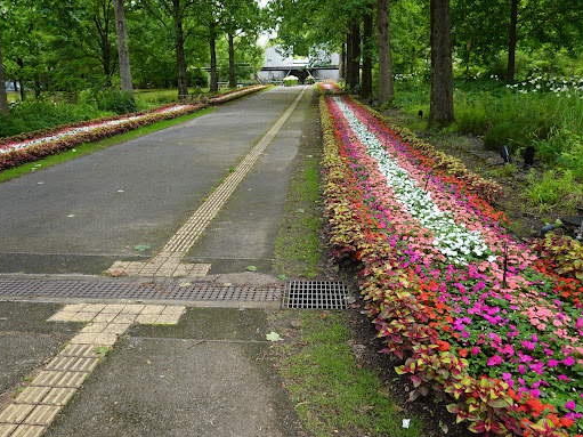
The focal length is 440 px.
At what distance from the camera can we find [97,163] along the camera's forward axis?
33.9ft

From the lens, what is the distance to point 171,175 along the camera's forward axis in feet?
30.4

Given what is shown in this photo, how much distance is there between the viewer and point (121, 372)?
3.01m

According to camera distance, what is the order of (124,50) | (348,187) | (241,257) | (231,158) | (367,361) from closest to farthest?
(367,361), (241,257), (348,187), (231,158), (124,50)

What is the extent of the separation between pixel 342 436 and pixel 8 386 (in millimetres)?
2182

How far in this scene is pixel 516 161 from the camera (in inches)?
316

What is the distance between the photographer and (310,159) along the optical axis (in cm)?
1104

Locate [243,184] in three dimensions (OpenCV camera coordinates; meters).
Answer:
(-0.95, -0.67, 8.63)

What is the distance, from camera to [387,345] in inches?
132

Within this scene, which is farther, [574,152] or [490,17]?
[490,17]

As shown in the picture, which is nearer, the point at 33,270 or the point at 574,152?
the point at 33,270

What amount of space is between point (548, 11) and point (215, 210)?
75.4 ft

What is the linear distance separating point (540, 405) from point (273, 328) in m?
1.96

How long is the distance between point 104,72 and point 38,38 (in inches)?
257

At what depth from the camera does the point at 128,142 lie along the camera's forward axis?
1351cm

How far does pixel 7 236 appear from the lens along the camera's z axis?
18.4 ft

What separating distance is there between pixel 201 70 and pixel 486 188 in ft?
179

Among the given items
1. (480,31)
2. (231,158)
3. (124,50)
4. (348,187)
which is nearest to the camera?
(348,187)

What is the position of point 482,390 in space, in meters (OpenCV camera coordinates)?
(0.99, 0.90, 2.37)

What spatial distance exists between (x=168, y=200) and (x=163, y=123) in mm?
11724

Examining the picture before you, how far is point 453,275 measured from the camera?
153 inches

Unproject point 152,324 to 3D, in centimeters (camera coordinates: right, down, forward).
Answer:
(-116, 88, 363)

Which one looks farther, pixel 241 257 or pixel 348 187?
pixel 348 187
